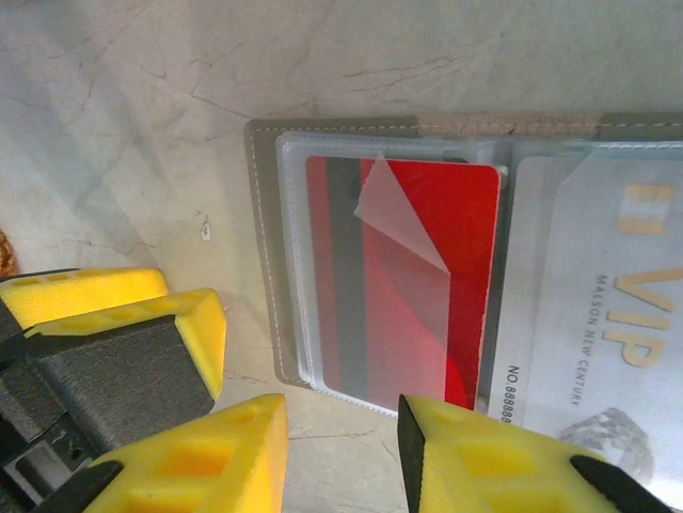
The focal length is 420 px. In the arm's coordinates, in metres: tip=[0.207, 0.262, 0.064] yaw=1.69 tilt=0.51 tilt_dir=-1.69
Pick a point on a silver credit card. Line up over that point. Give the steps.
Silver credit card: pixel (609, 321)
Where the gripper would land: (409, 330)
Offset right in the picture ≈ 0.050 m
Offset up in the picture ≈ 0.014 m
Picture right, in the arm's axes = (cos(yaw), sin(yaw)) = (cos(1.69), sin(1.69)) = (-0.119, 0.993)
Picture up, in the arm's axes = (-sin(yaw), cos(yaw)) = (-0.993, -0.119)
Move = offset right × picture right + offset up × picture up = 0.050 × (-0.119, 0.993) + 0.014 × (-0.993, -0.119) = (-0.020, 0.048) m
Target = tip + move = (0.207, 0.262) + (-0.020, 0.048) = (0.187, 0.310) m
Length of the move = √((-0.020)² + 0.048²) = 0.052 m
Lined up before moving (within 0.02 m)? 0.052 ≥ 0.02, so no
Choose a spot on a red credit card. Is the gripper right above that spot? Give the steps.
Red credit card: pixel (454, 267)
Where the gripper would land: (409, 330)
Offset right in the picture ≈ 0.012 m
Offset up in the picture ≈ 0.024 m
Picture right, in the arm's axes = (cos(yaw), sin(yaw)) = (cos(1.69), sin(1.69)) = (-0.119, 0.993)
Picture up, in the arm's axes = (-sin(yaw), cos(yaw)) = (-0.993, -0.119)
Move = offset right × picture right + offset up × picture up = 0.012 × (-0.119, 0.993) + 0.024 × (-0.993, -0.119) = (-0.025, 0.009) m
Target = tip + move = (0.207, 0.262) + (-0.025, 0.009) = (0.182, 0.271) m
Length of the move = √((-0.025)² + 0.009²) = 0.027 m
Lined up (within 0.02 m)? 0.027 ≥ 0.02, so no
